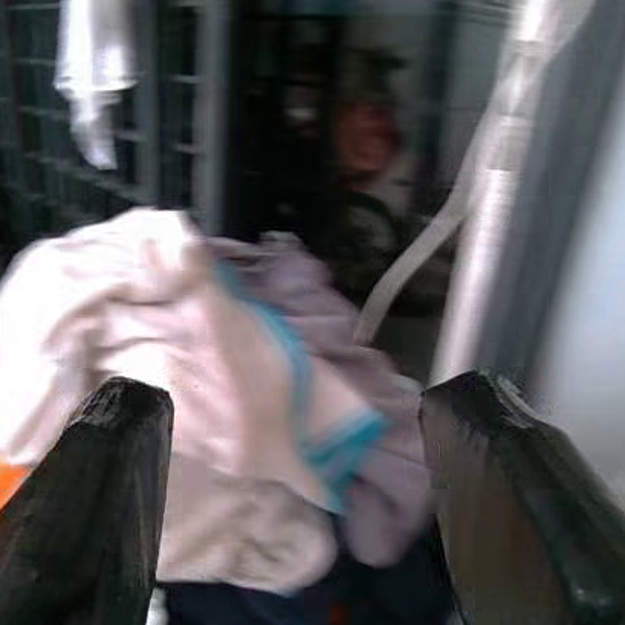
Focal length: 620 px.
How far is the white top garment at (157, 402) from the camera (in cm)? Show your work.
Real size: about 24.5 cm
Edges: (16, 258), (323, 573)
Size in the image = sqrt((323 - 16)^2 + (573 - 258)^2) = 440 px
Depth = focal length * real size / size in the image = 620 * 24.5 / 440 = 34.5 cm
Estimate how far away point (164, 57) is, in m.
1.141
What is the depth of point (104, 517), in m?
0.066
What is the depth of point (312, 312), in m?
0.375
